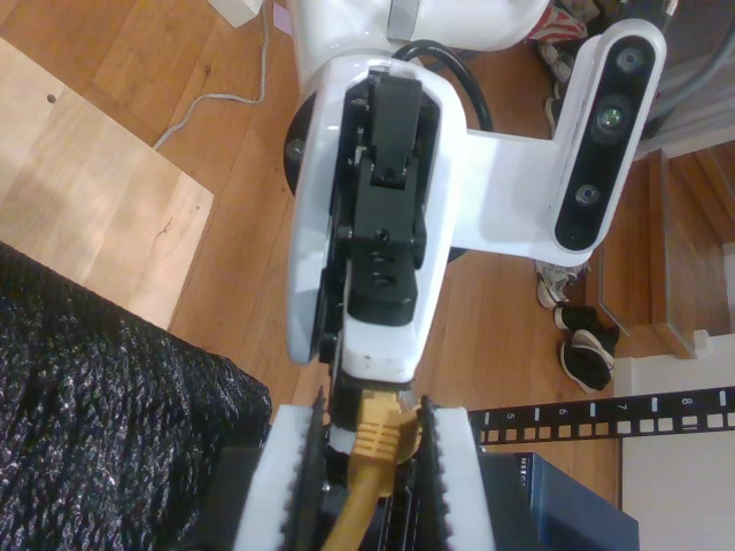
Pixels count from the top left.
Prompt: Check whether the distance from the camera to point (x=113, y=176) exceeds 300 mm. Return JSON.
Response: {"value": true}

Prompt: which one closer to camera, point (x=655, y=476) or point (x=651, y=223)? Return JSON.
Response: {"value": "point (x=655, y=476)"}

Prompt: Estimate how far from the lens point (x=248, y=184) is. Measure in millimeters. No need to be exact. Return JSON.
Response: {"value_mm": 1812}

